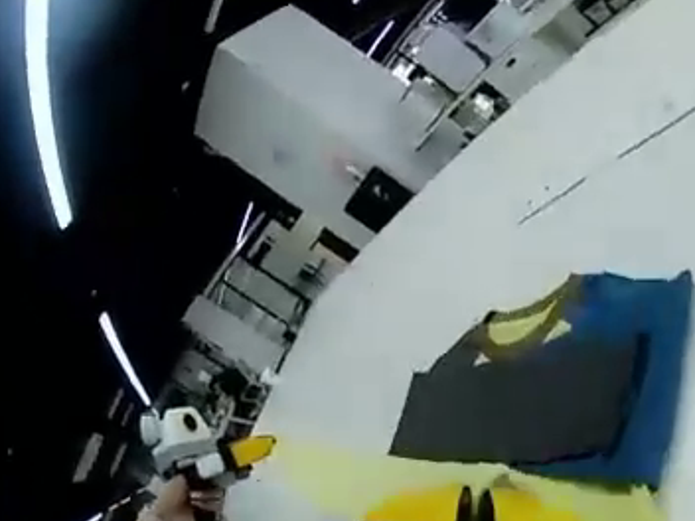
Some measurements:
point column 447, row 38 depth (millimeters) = 2145
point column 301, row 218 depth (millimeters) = 3656
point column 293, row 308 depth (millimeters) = 6563
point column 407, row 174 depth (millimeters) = 2863
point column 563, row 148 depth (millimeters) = 550
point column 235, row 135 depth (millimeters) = 3273
